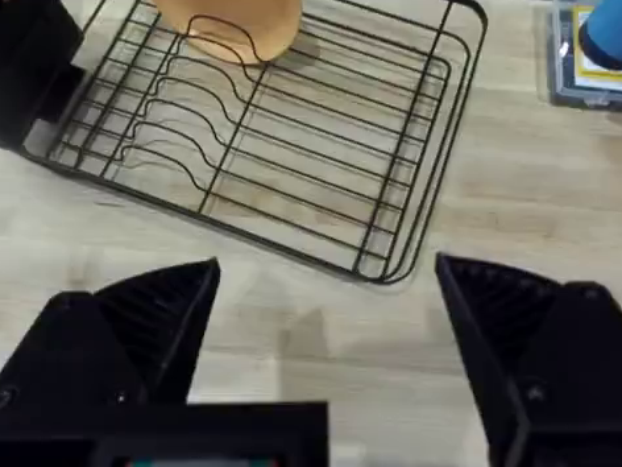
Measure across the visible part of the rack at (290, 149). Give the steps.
Actual span ≈ 40.2 cm
Edges: (115, 36), (449, 151)
Span in pixels = sqrt((449 - 115)^2 + (151 - 36)^2) = 353 px
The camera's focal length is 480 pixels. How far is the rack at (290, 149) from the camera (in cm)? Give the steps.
Distance from the camera = focal length * actual span / span in pixels = 480 * 40.2 / 353 = 54.7 cm
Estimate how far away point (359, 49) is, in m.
0.564
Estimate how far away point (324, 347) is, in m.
0.465
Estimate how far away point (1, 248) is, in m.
0.485
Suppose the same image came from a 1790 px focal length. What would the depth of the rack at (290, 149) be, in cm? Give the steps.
Distance from the camera = focal length * actual span / span in pixels = 1790 * 40.2 / 353 = 203.8 cm
